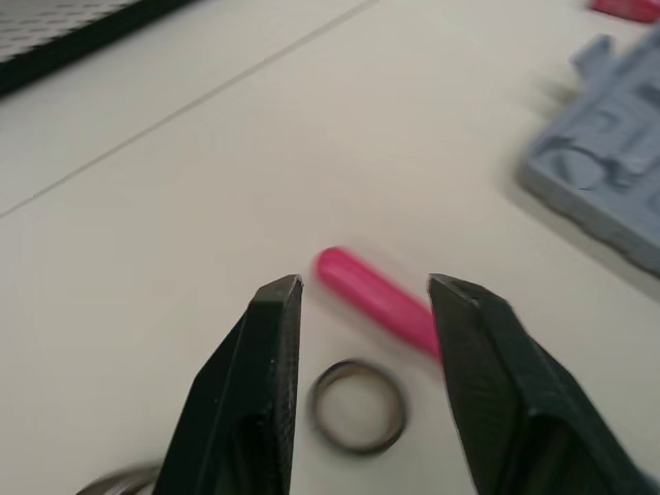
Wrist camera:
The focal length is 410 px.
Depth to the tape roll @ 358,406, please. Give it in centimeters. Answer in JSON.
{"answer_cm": 18.1}
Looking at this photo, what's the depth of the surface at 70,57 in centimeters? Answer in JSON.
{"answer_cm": 29.3}
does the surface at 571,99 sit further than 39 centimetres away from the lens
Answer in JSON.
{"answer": false}
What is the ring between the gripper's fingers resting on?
A pale, cream-coloured surface.
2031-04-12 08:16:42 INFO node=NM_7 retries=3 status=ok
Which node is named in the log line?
The node named in the log line is NM_7.
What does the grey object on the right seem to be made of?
It seems to be made of moulded plastic.
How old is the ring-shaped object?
Can't tell from a photo.
